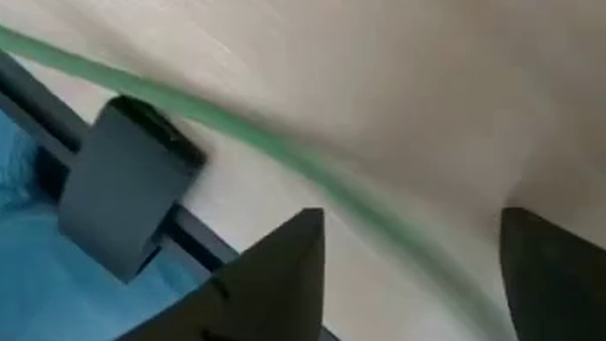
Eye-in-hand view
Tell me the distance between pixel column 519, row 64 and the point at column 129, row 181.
88 mm.
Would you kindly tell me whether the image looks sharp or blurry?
Somewhat blurry
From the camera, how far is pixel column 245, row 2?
105 mm.
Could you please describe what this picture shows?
A green cord-like strand runs diagonally across a pale beige surface, with a dark bar carrying a blocky grey piece and some blue material at the left, and dark gripper fingers at the bottom.
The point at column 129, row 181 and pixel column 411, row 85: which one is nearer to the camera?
Pixel column 411, row 85.
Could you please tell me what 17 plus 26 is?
43
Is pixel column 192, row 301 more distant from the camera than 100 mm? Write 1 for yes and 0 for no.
0
